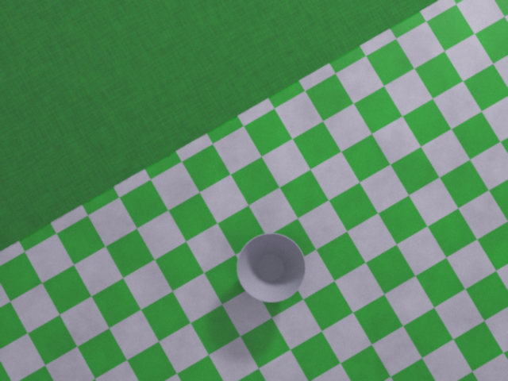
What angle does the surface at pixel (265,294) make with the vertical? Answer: 33°.
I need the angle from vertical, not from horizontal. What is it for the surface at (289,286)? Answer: 33°.
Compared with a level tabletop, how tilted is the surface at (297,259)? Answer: 57°.
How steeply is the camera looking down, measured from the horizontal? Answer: 84°.
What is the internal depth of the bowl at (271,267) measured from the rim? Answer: 39mm.
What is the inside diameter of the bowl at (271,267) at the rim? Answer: 85mm.
